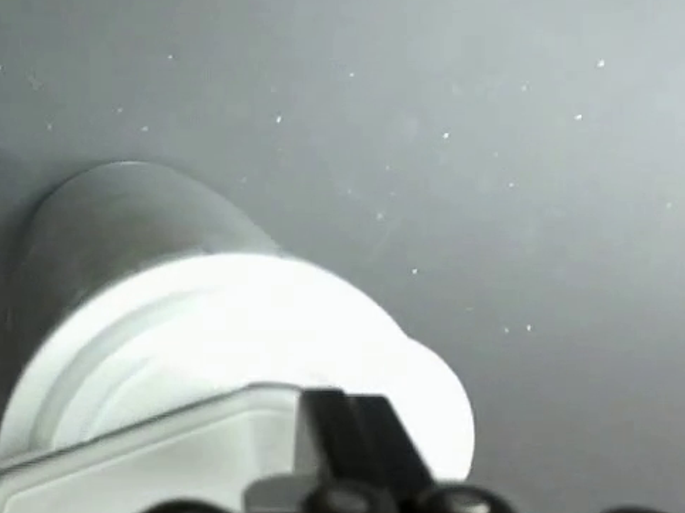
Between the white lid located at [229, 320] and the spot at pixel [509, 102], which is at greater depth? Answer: spot at pixel [509, 102]
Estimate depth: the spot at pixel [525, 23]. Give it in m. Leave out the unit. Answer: 0.444
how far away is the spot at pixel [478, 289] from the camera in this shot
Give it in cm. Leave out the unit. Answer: 45.9
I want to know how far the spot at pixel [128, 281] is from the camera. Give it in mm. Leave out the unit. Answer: 183
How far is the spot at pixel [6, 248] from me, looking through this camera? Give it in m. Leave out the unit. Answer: 0.401
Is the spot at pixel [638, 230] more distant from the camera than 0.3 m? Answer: yes
